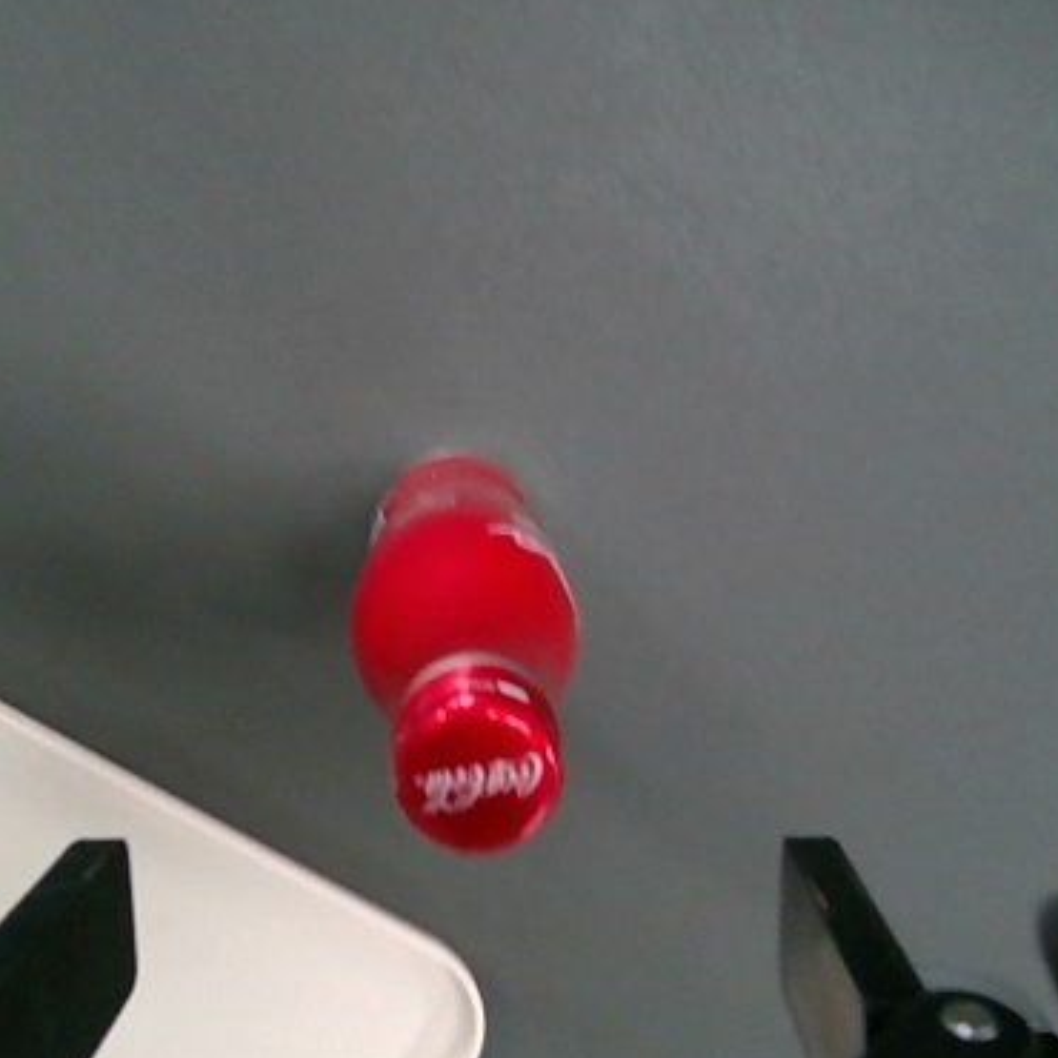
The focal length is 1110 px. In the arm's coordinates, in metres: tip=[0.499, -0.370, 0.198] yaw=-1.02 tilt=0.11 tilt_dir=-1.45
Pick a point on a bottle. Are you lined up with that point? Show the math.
Bottle: pixel (467, 647)
Where the gripper would land: (440, 806)
Error right in the picture ≈ 0.007 m
Error up in the picture ≈ 0.017 m
Picture right, in the arm's axes = (cos(yaw), sin(yaw)) = (cos(-1.02), sin(-1.02)) = (0.523, -0.852)
Picture up, in the arm's axes = (-sin(yaw), cos(yaw)) = (0.852, 0.523)
Move = error right × picture right + error up × picture up = 0.007 × (0.523, -0.852) + 0.017 × (0.852, 0.523) = (0.018, 0.003) m
New position = tip + move = (0.499, -0.370) + (0.018, 0.003) = (0.517, -0.367) m
Length of the move = √(0.018² + 0.003²) = 0.018 m
Lined up (within 0.02 m)? 0.018 < 0.02, so yes
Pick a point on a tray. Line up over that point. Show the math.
Tray: pixel (221, 982)
Where the gripper would land: (440, 806)
Error right in the picture ≈ -0.070 m
Error up in the picture ≈ -0.143 m
Picture right, in the arm's axes = (cos(yaw), sin(yaw)) = (cos(-1.02), sin(-1.02)) = (0.523, -0.852)
Picture up, in the arm's axes = (-sin(yaw), cos(yaw)) = (0.852, 0.523)
Move = error right × picture right + error up × picture up = -0.070 × (0.523, -0.852) + (-0.143) × (0.852, 0.523) = (-0.158, -0.015) m
New position = tip + move = (0.499, -0.370) + (-0.158, -0.015) = (0.341, -0.385) m
Length of the move = √((-0.158)² + (-0.015)²) = 0.159 m
Lined up already (within 0.02 m)? 0.159 ≥ 0.02, so no
